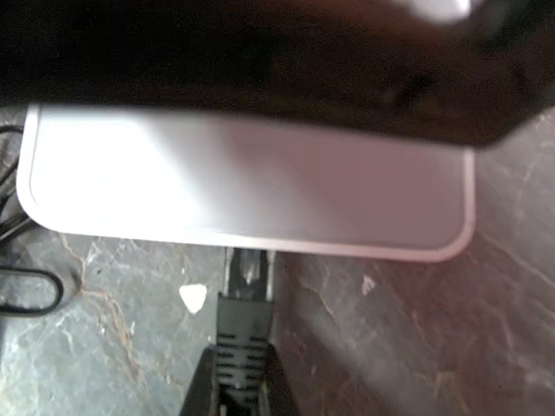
In camera coordinates, the surface at (479,265) has a depth of 5.5 inches.
The surface at (347,405) lies at roughly 4.7 inches from the camera.
In the real scene, the surface at (161,296) and the surface at (438,394) are separated by 3.6 inches, point to point.
